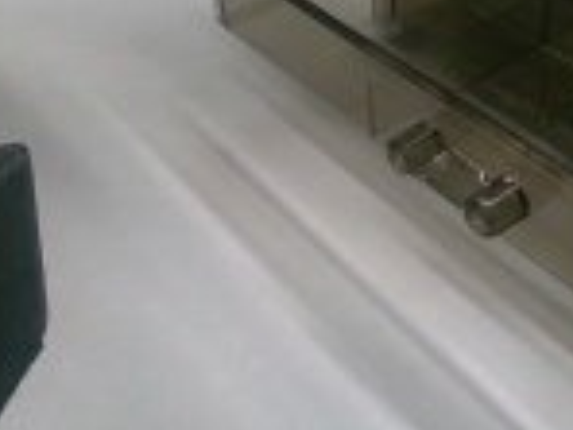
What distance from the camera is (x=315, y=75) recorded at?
0.229 m

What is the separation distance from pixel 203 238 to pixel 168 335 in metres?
0.034

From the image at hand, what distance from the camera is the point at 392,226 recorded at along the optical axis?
9.42 inches

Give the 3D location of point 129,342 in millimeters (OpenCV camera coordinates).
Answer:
(-38, 31, 213)

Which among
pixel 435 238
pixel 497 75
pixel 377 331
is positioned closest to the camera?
pixel 377 331

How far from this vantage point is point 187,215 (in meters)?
0.245

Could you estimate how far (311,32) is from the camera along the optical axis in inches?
8.49

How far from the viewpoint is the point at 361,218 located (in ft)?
0.792

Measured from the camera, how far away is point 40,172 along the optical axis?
10.36 inches

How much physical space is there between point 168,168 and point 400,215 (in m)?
0.073

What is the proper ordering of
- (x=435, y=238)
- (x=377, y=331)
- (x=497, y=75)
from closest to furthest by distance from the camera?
(x=377, y=331) < (x=435, y=238) < (x=497, y=75)

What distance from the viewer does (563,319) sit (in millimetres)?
212

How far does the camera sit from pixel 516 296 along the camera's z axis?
218 millimetres

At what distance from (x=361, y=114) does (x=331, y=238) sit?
39 millimetres

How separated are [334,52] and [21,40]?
0.162 metres

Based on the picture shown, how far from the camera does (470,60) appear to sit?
26.7cm

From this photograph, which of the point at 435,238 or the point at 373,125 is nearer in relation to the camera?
the point at 373,125

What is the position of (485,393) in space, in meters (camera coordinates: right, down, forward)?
(0.046, 0.041, 0.197)

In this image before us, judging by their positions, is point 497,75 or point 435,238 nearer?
point 435,238

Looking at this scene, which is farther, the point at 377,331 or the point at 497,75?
the point at 497,75

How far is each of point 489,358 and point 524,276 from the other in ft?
0.095

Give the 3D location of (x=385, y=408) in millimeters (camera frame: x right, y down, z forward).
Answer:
(23, 43, 196)
